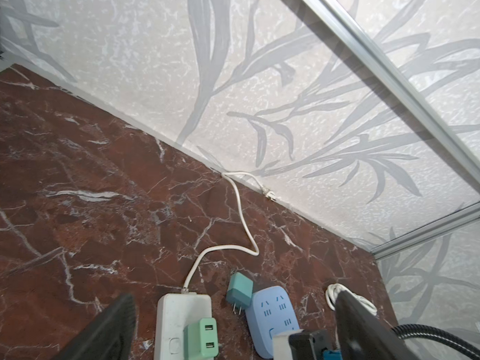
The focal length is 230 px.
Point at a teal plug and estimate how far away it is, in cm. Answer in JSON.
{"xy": [240, 291], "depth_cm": 42.1}
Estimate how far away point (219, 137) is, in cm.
58.1
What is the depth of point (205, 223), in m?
0.490
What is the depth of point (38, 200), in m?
0.339
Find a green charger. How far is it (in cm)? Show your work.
Position in the image: (200, 333)
Opposite edges: (183, 341), (217, 339)
Span in the image = √((217 − 183)² + (341 − 339)²) = 34 px
Actual span ≈ 4.5 cm
Depth = focal length × actual span ÷ span in the image = 230 × 4.5 ÷ 34 = 30.4 cm
